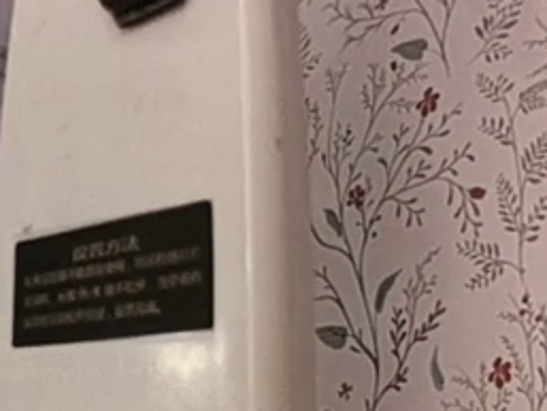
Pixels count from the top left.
Query: Depth check: which is nearer the camera, pixel [531, 88] or pixel [5, 199]?
Result: pixel [5, 199]
Query: Depth check: which is nearer the camera, pixel [445, 188] or pixel [107, 358]?
Result: pixel [107, 358]
Query: Depth check: which is nearer the camera, pixel [422, 409] or pixel [399, 71]?
Result: pixel [422, 409]
